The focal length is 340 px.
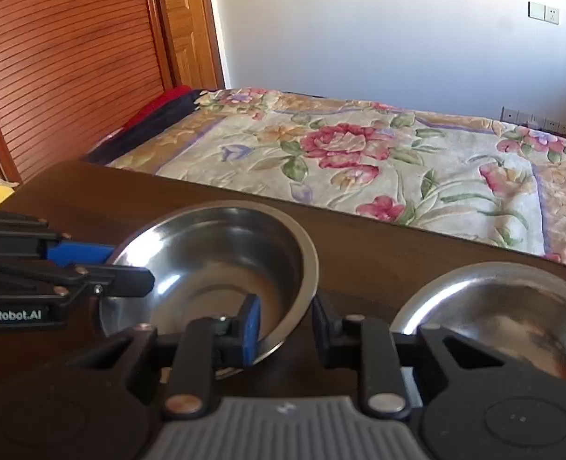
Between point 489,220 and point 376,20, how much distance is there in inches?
54.26

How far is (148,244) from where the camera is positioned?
0.179 m

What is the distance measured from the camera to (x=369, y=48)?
161.6 cm

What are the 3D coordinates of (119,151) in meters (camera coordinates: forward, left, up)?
(0.927, 0.490, 0.232)

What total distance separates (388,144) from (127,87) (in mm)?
865

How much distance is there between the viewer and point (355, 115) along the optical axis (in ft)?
3.479

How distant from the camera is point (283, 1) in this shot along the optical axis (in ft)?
5.408

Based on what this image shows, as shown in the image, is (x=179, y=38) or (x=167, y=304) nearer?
(x=167, y=304)

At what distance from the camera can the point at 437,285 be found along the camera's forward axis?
0.154 meters

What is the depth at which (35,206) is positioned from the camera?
13.66 inches

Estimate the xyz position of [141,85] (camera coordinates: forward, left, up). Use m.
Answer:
(1.062, 0.500, 0.503)

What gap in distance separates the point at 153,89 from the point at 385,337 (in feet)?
4.161

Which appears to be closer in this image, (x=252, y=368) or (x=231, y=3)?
(x=252, y=368)

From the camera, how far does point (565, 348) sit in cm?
12.2

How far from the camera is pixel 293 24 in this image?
1720mm

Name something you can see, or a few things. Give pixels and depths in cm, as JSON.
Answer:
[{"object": "dark brown wooden counter", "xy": [379, 257], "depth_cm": 22.4}, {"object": "floral-quilted bed", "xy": [379, 159], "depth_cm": 84.4}, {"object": "shiny round stainless-steel bowl", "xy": [216, 275], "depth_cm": 18.3}]

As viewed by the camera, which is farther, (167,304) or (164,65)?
(164,65)

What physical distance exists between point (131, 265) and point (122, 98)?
3.456ft
